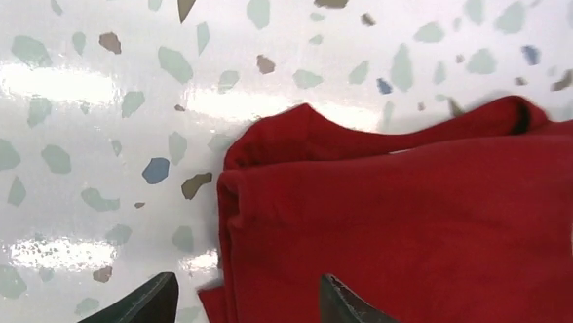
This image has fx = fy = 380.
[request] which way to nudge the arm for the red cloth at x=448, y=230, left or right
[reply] Right
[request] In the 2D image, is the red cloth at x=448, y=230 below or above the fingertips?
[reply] Above
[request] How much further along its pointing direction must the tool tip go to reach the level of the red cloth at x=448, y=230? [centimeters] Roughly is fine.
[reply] 6 centimeters
